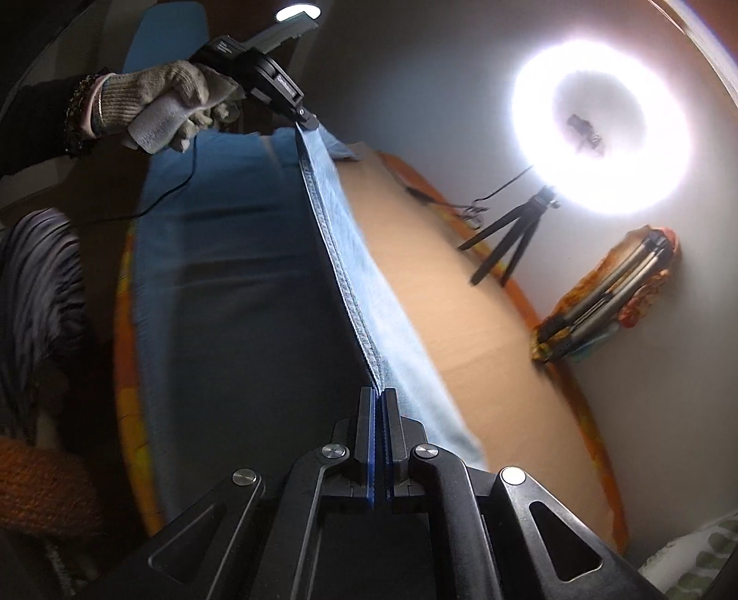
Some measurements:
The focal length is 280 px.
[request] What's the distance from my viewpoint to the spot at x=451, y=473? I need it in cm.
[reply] 6.5 centimeters.
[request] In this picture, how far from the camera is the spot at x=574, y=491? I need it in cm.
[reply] 27.3 centimeters.
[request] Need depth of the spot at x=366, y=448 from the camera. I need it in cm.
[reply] 7.8 centimeters.
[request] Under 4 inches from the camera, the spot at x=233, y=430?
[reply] Nope.
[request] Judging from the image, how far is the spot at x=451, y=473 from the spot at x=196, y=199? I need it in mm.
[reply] 444 millimeters.
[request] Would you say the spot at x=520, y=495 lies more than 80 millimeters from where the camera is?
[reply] Nope.
